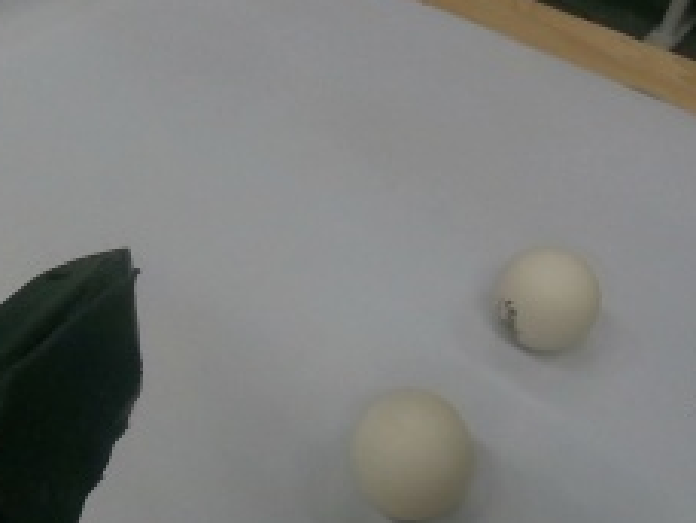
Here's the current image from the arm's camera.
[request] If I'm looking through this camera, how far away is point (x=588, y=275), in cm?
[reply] Roughly 24.9 cm.
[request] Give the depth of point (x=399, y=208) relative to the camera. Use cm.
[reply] 32.5 cm.
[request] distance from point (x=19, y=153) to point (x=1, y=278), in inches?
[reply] About 3.3 in apart.
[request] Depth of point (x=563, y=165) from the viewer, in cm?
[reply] About 35.3 cm.
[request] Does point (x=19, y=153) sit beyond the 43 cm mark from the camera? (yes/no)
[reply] No.
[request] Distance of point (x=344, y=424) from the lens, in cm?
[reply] About 24.7 cm from the camera.
